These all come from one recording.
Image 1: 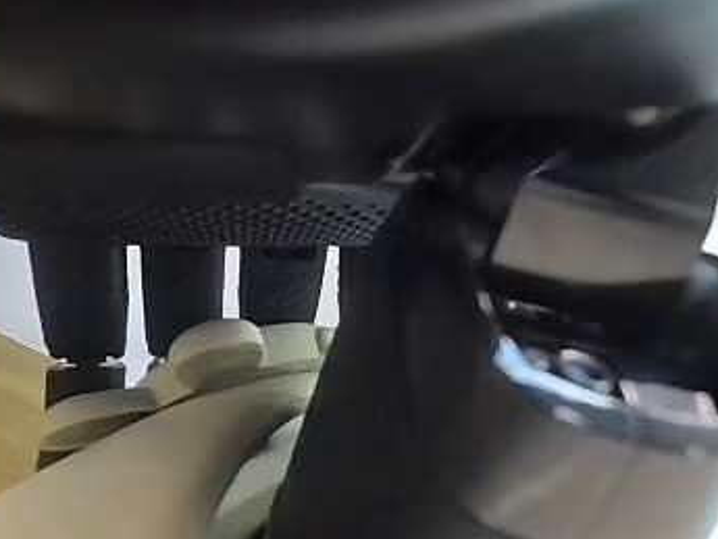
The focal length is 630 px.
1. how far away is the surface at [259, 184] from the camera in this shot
2.6 in
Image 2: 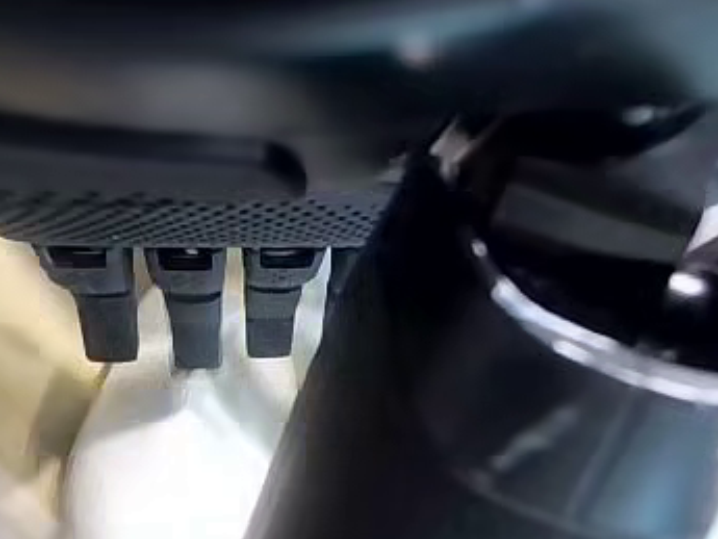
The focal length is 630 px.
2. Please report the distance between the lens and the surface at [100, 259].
4.4 in
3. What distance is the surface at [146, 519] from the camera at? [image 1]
3.0 in
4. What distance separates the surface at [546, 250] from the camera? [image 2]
2.4 in
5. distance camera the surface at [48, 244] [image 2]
3.7 in
